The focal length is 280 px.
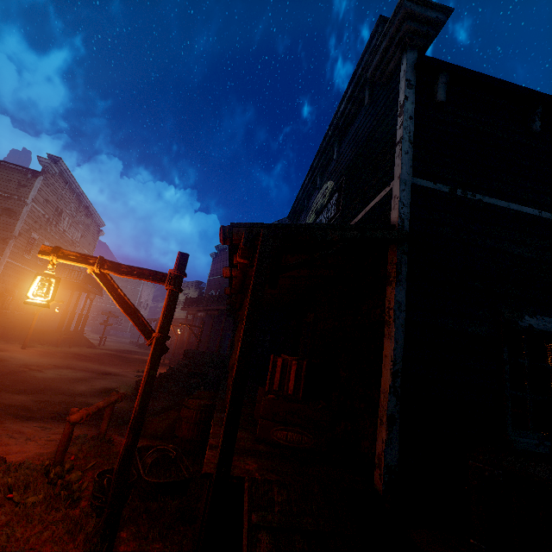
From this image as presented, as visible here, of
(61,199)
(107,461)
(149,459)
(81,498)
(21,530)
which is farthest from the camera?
(61,199)

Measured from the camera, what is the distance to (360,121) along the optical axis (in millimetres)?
6516

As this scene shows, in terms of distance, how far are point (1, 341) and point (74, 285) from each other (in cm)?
572

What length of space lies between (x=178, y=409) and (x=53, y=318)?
86.6ft

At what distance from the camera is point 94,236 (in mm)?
30359

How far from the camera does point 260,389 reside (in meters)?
5.19

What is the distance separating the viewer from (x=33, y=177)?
18453mm

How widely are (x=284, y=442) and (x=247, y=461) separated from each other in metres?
0.86

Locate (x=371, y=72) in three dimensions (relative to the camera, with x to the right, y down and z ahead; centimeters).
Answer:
(190, -406, 549)

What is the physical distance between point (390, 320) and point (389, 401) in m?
0.96

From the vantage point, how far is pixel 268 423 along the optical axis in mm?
4035

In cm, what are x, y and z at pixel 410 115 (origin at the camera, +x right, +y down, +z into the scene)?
(213, -254, 435)

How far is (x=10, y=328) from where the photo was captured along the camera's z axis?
64.5ft

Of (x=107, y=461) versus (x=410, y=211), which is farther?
(x=107, y=461)

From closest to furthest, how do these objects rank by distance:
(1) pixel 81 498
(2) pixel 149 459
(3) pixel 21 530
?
(3) pixel 21 530
(1) pixel 81 498
(2) pixel 149 459

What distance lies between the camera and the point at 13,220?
1762 cm

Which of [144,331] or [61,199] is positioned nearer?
[144,331]

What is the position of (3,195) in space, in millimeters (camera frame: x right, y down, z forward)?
(-17494, -5168, 17688)

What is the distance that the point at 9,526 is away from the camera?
3.02 meters

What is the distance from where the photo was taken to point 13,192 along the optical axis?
705 inches

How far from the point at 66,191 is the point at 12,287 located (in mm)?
8507

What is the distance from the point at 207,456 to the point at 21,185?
2330 cm

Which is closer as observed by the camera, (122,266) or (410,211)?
(122,266)
